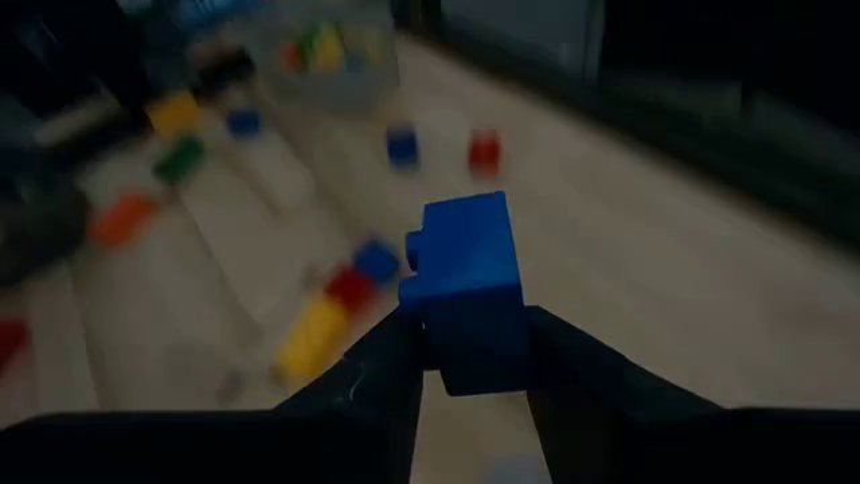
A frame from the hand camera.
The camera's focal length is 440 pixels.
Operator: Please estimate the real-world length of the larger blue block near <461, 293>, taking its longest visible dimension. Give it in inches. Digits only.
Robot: 1.8
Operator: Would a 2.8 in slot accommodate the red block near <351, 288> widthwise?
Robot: yes
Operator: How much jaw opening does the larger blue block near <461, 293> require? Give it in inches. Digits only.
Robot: 0.9
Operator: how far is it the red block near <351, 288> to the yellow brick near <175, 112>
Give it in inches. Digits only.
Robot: 17.4
